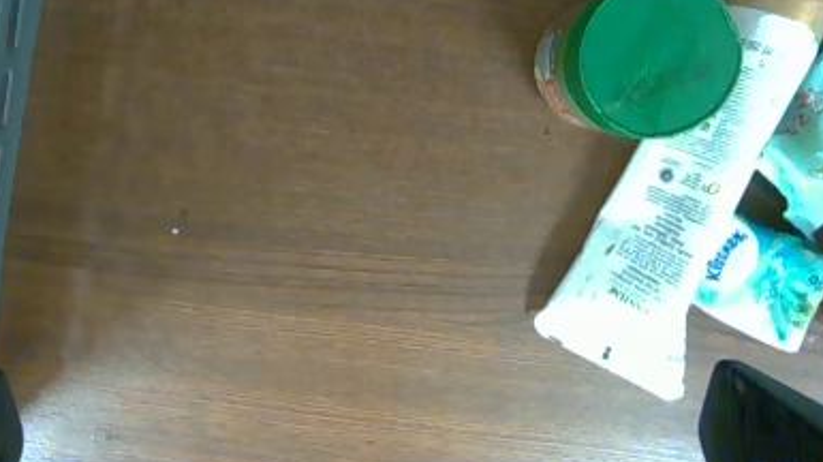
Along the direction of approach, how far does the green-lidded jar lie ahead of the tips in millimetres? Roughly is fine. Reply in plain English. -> Still 196 millimeters.
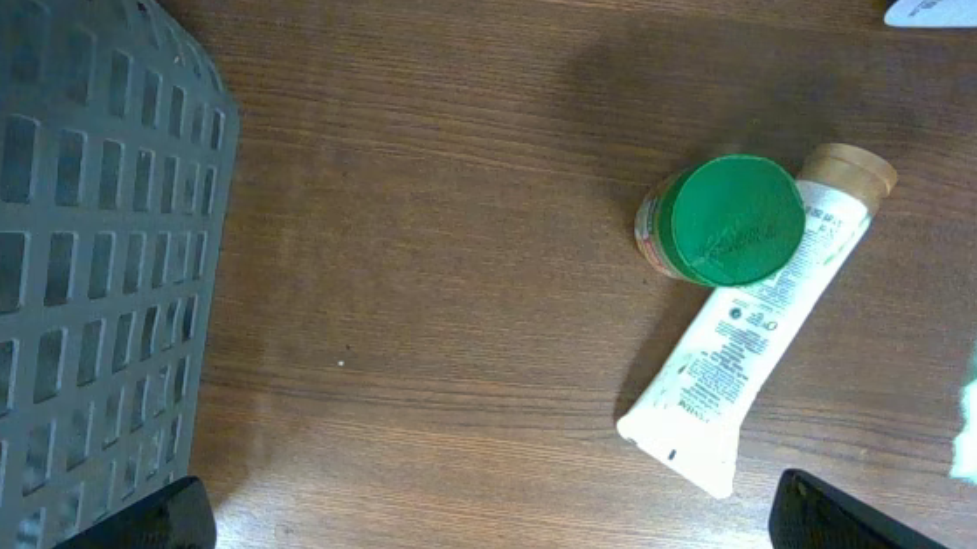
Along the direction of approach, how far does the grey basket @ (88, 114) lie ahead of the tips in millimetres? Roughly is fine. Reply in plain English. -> Still 142 millimeters.
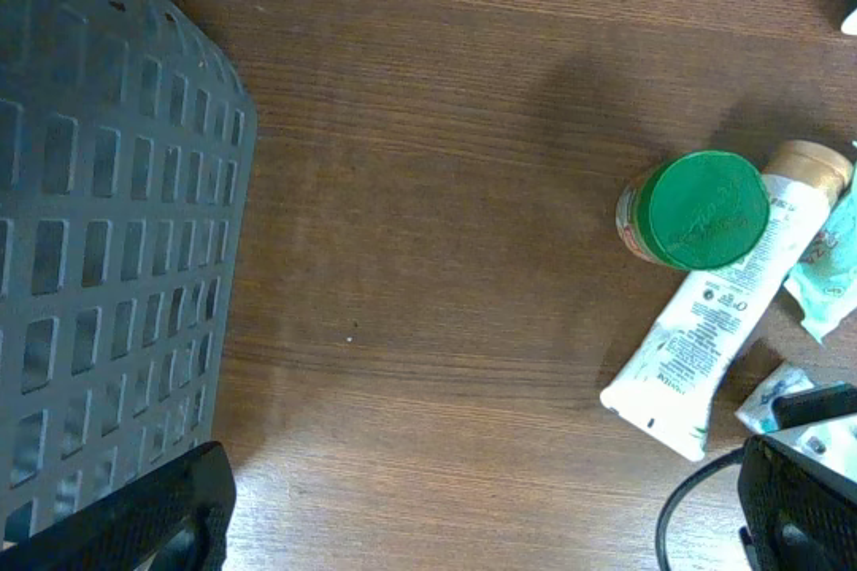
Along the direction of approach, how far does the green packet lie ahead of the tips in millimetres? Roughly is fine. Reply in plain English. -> Still 223 millimeters.
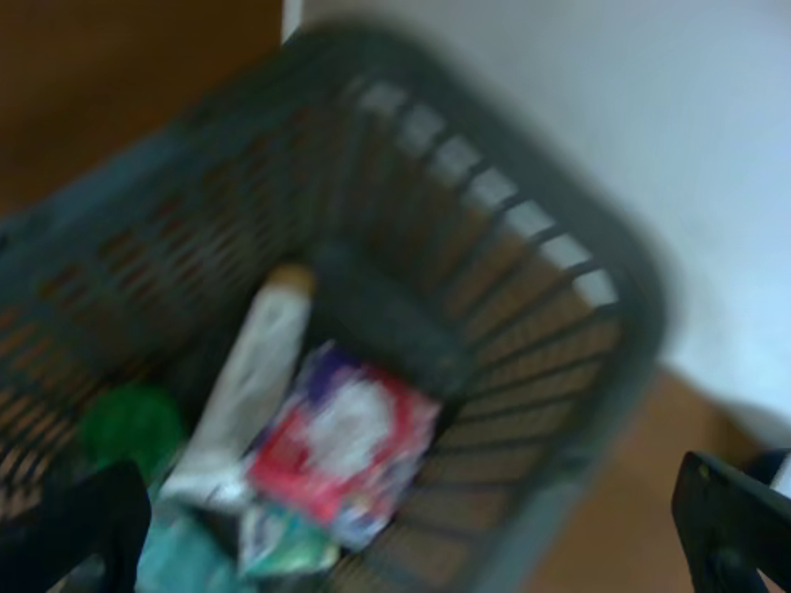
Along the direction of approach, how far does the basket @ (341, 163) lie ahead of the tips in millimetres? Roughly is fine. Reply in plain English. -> Still 393 millimeters.
